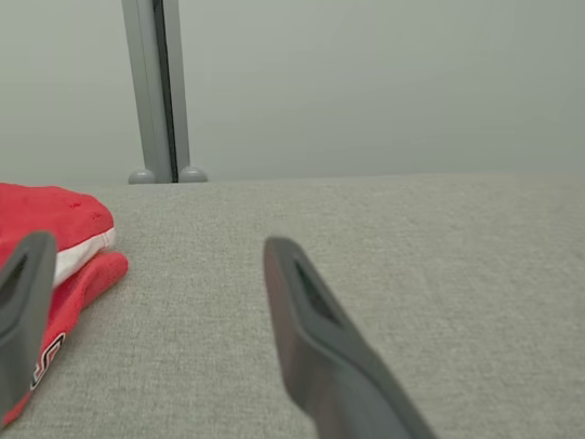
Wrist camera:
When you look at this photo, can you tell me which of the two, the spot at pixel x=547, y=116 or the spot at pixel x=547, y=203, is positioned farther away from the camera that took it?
The spot at pixel x=547, y=116 is the farther one.
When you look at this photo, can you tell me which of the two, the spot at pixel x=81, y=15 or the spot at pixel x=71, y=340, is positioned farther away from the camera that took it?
The spot at pixel x=81, y=15 is the farther one.
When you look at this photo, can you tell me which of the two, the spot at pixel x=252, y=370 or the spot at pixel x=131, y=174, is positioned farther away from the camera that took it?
The spot at pixel x=131, y=174 is the farther one.
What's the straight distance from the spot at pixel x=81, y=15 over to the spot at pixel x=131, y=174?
0.215m or so.
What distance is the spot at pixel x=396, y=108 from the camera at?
The camera is 0.683m from the spot at pixel x=396, y=108.
